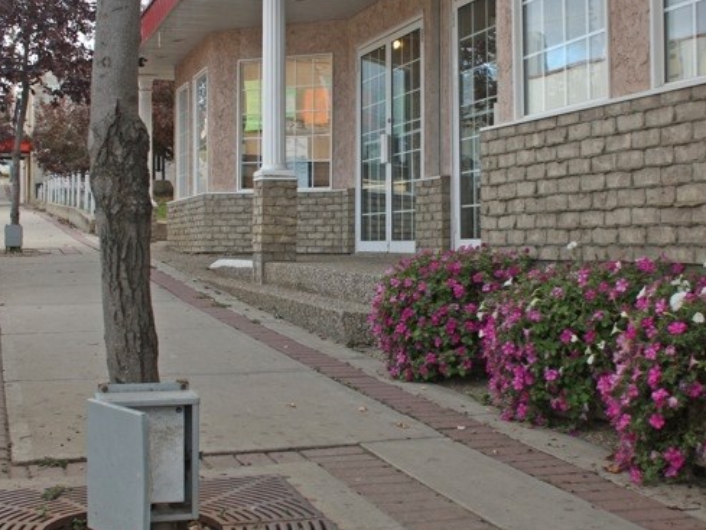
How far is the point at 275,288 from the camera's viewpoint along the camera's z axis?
11.0 m

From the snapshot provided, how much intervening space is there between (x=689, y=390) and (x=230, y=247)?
11.8 metres

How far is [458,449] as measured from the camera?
5.14 metres

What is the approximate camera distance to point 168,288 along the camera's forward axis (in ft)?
39.3

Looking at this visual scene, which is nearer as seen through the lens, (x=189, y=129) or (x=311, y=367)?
(x=311, y=367)

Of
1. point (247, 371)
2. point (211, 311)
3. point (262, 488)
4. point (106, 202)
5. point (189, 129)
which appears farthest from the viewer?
point (189, 129)

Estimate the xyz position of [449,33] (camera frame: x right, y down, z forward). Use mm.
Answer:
(1112, -2657, 11587)

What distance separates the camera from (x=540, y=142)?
680 centimetres

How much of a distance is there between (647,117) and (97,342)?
4.44 meters

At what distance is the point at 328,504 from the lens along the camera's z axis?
4.20 metres

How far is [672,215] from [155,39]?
12.3m

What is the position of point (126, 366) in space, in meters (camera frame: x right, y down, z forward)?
(-0.78, 0.35, 3.61)

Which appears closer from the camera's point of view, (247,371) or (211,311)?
(247,371)

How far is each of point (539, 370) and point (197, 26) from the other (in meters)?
11.2

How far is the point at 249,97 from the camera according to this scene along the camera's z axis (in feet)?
51.1

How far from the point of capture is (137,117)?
3603 millimetres

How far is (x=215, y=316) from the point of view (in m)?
9.71

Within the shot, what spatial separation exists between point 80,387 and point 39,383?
307 mm

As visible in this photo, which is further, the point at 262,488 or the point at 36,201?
the point at 36,201

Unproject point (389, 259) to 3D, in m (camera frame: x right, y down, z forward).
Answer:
(0.42, -0.07, 11.90)

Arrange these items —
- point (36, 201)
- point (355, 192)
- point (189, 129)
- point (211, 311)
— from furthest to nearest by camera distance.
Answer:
point (36, 201)
point (189, 129)
point (355, 192)
point (211, 311)

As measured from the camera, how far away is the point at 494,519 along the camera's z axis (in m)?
4.02

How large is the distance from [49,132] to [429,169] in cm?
2486
